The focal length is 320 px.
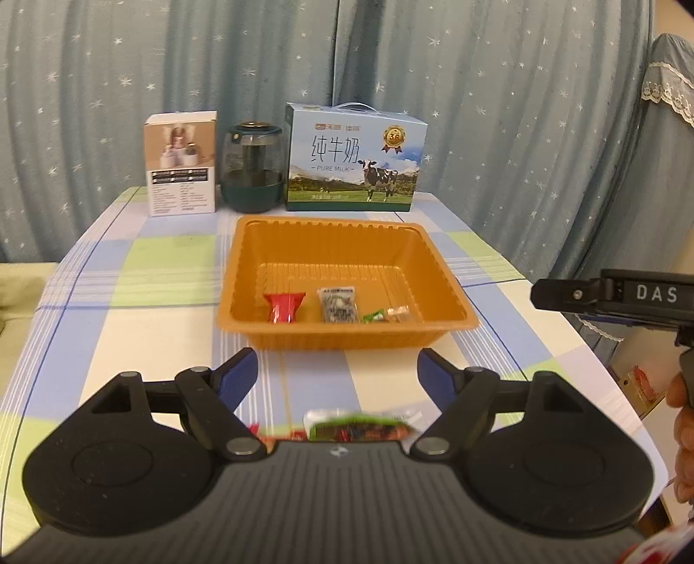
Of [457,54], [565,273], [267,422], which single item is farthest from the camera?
[565,273]

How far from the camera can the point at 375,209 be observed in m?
0.682

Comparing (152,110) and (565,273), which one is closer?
(152,110)

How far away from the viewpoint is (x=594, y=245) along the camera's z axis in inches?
44.02

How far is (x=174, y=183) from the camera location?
53.2cm

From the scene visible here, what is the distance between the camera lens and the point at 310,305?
1.348ft

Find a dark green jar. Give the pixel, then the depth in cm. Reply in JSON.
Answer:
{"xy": [252, 170], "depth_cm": 56.2}

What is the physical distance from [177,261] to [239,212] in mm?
191

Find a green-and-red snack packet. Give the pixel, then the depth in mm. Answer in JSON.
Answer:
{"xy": [359, 427], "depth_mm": 256}

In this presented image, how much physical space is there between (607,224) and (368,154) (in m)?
1.184

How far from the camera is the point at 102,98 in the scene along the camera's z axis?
54.9cm

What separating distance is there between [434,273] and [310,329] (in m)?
0.203

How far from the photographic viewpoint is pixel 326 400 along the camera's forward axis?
0.304 meters

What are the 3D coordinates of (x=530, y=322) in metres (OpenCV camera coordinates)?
(0.300, 0.076, 0.437)

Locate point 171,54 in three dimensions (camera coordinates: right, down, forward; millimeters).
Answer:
(-391, -513, 552)

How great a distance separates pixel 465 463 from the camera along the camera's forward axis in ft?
0.173

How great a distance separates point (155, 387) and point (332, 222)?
0.392 meters

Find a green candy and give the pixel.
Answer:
(374,316)

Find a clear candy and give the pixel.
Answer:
[398,313]

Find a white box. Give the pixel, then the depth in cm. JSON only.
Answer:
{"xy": [182, 164], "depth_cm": 51.8}

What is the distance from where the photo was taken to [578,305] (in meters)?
0.144

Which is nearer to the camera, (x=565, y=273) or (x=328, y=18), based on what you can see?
(x=328, y=18)

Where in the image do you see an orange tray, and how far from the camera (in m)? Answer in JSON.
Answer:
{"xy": [347, 242], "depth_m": 0.473}
